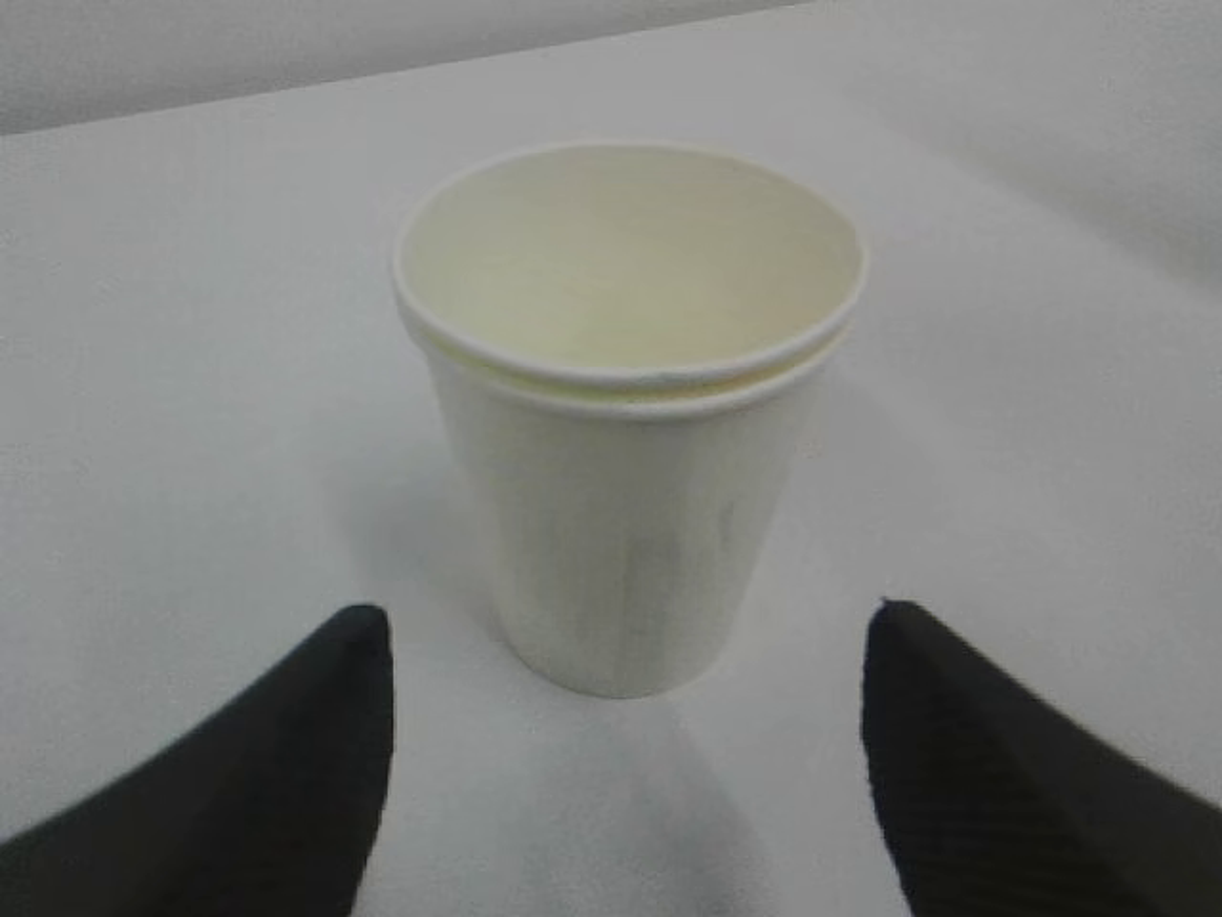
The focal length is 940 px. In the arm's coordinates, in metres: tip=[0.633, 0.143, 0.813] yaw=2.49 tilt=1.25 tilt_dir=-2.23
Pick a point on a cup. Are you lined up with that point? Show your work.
Cup: at (625, 310)
Going straight down, the gripper lands at: (611, 893)
Offset right in the image ≈ -0.002 m
Offset up in the image ≈ 0.073 m
Image right, in the arm's axes = (cos(yaw), sin(yaw)) = (cos(2.49), sin(2.49)) = (-0.795, 0.606)
Image up, in the arm's axes = (-sin(yaw), cos(yaw)) = (-0.606, -0.795)
Move = offset right × image right + offset up × image up = -0.002 × (-0.795, 0.606) + 0.073 × (-0.606, -0.795) = (-0.043, -0.059) m
Target = tip + move = (0.633, 0.143) + (-0.043, -0.059) = (0.590, 0.084) m
Length of the move = √((-0.043)² + (-0.059)²) = 0.073 m
Lined up (within 0.02 m)? 0.073 ≥ 0.02, so no
